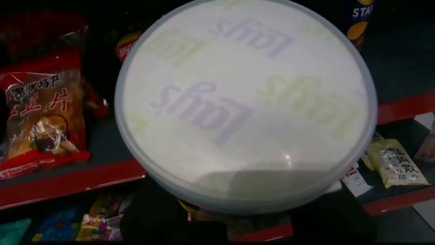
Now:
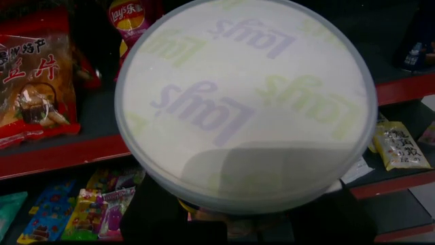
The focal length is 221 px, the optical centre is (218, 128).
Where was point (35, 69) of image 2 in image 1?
[49, 102]
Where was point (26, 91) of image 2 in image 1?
[40, 122]
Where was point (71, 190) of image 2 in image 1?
[75, 216]
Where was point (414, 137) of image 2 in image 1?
[410, 154]
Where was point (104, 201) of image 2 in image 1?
[107, 226]
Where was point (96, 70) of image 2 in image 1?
[104, 99]
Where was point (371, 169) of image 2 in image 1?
[370, 187]
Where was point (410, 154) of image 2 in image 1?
[407, 171]
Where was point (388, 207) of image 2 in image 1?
[393, 226]
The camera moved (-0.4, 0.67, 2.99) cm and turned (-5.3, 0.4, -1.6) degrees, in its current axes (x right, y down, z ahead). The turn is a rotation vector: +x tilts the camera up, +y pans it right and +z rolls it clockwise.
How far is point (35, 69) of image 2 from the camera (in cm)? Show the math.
Same point in image 1: (49, 102)
Lens distortion: too large to triangulate
Depth ~ 40.0 cm
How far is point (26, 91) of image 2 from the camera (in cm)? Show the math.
Same point in image 1: (40, 122)
Lens distortion: too large to triangulate
Depth ~ 38.7 cm
